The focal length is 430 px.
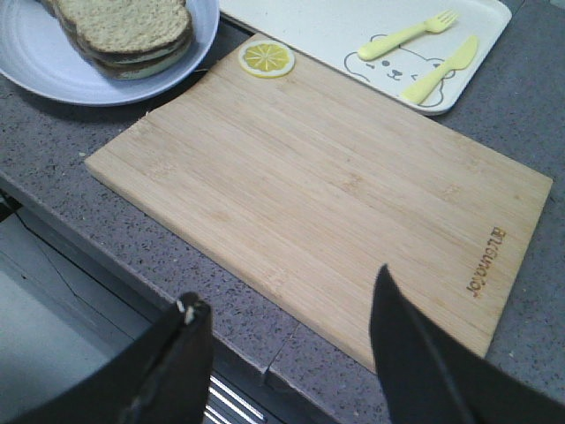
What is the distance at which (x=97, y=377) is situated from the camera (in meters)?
0.075

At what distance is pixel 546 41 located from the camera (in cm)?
55.5

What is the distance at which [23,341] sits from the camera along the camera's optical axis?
979mm

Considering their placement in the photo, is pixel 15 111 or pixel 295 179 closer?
pixel 295 179

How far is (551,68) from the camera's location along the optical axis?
1.713ft

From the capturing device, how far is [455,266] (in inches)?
12.97

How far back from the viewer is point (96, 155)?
1.179 feet

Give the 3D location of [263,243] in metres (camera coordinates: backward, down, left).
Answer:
(-0.326, 0.031, 0.012)

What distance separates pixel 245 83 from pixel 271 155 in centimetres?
9.6

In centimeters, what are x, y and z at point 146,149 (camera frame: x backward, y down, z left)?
(-36.9, -4.4, 11.3)

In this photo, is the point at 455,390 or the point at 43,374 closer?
the point at 455,390

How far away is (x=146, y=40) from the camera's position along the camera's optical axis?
1.350ft

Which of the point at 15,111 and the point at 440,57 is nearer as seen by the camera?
the point at 15,111

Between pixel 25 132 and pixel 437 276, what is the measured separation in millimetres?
365

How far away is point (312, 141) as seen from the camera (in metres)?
0.390

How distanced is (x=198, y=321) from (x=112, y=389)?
0.031 meters

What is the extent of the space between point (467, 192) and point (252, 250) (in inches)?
7.57
